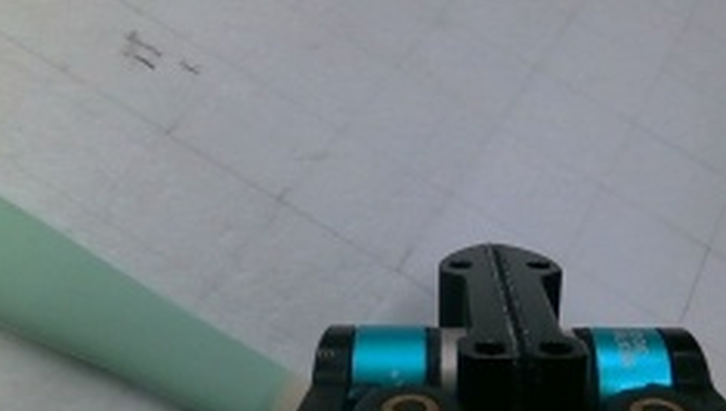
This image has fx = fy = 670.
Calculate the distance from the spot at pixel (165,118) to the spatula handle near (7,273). Best guess: 1.5 inches.
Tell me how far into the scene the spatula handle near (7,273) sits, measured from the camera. That's 4.2 inches.
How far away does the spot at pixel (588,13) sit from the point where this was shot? Looks like 6.2 inches.
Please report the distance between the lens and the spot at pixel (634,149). It's roughly 5.4 inches from the lens.
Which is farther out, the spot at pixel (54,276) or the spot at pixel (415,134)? My answer is the spot at pixel (415,134).
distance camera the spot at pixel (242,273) 4.4 inches from the camera.
